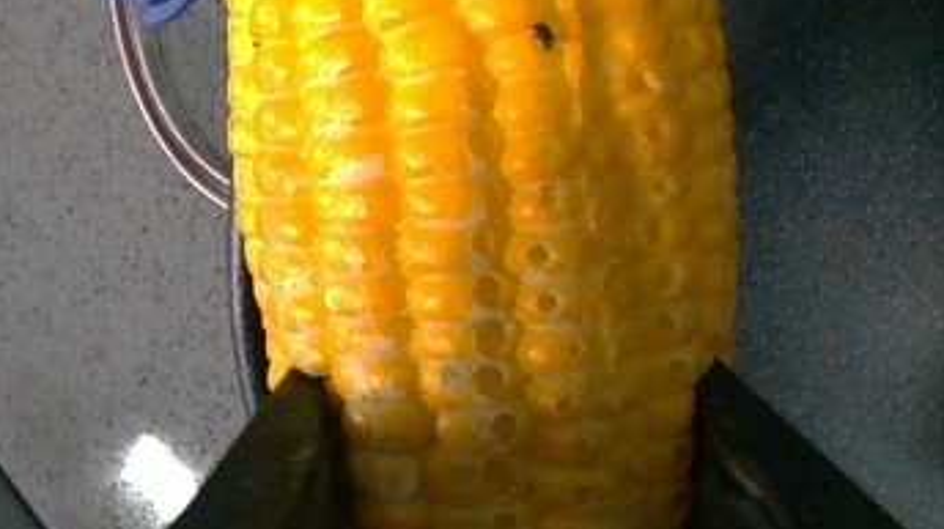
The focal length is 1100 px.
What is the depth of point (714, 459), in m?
0.08
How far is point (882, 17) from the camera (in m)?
0.19
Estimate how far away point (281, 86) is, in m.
0.09
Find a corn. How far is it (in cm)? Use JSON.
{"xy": [484, 165], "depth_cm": 8.5}
